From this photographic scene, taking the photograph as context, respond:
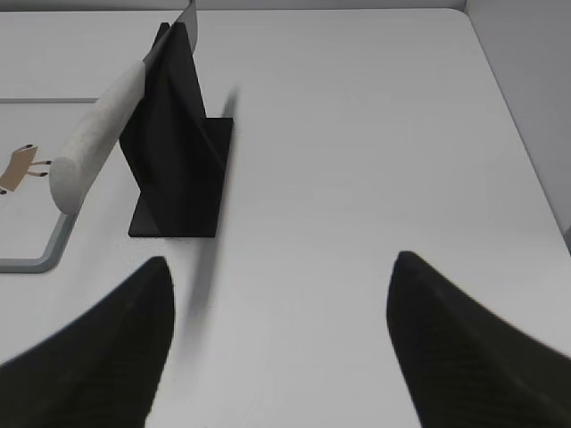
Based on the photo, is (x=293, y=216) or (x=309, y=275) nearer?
(x=309, y=275)

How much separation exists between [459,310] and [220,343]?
0.276m

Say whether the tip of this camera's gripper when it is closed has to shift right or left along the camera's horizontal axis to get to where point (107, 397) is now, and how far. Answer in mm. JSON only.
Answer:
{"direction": "left", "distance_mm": 30}

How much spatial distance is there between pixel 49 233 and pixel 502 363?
0.409 meters

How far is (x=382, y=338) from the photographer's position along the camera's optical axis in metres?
0.334

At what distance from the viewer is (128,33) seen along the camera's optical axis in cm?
59.7

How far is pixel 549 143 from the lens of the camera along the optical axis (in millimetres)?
412

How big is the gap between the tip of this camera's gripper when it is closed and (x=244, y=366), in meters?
0.228

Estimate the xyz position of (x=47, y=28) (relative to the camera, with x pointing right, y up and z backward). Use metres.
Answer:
(-0.330, 0.234, -0.608)

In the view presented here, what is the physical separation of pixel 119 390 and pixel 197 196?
341 mm

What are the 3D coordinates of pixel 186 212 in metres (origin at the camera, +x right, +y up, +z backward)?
(-0.093, -0.014, -0.404)

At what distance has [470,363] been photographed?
0.075 meters

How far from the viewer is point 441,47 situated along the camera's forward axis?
1.826 ft

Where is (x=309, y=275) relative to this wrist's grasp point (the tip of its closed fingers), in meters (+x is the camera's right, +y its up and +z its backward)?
(0.019, -0.041, -0.246)

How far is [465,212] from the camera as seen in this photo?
0.402 meters

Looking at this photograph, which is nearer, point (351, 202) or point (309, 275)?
point (309, 275)

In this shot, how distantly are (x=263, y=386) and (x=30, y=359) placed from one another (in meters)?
0.267

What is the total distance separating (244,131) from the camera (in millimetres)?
478

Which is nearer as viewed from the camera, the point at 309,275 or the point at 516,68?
the point at 309,275

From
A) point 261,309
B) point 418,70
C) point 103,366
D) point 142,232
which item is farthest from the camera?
point 418,70

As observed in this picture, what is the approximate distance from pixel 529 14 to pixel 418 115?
14.5 cm

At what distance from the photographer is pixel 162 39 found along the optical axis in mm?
367

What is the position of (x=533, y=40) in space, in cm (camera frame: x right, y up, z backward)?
(24.7, 15.7, -44.1)

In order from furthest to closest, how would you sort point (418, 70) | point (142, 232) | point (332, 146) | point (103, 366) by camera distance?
point (418, 70) → point (332, 146) → point (142, 232) → point (103, 366)

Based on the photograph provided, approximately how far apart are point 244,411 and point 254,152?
24.8cm

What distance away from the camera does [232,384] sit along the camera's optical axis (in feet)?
1.038

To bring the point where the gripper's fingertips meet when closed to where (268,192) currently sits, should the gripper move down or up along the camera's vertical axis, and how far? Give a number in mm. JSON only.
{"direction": "up", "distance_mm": 31}
